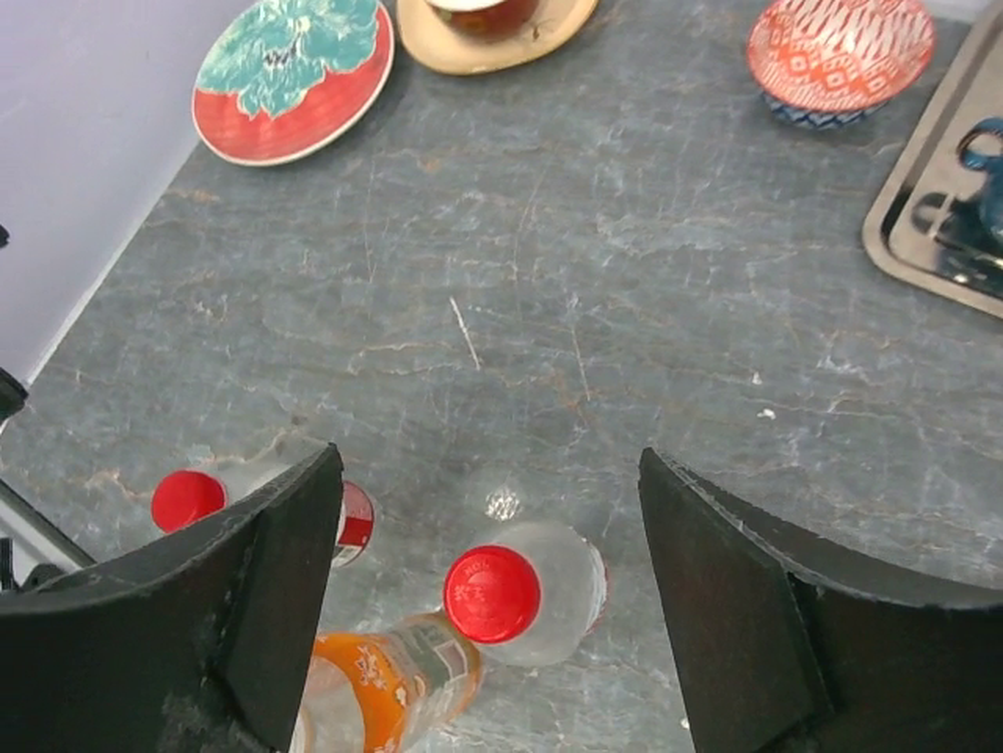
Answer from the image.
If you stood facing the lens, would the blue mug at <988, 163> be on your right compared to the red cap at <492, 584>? no
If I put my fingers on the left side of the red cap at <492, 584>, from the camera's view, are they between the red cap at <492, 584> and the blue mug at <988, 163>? no
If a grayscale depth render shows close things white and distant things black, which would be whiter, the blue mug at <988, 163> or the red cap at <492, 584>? the red cap
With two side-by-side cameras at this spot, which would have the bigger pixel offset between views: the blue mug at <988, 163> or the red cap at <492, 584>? the red cap
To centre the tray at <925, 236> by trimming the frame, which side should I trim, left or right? left
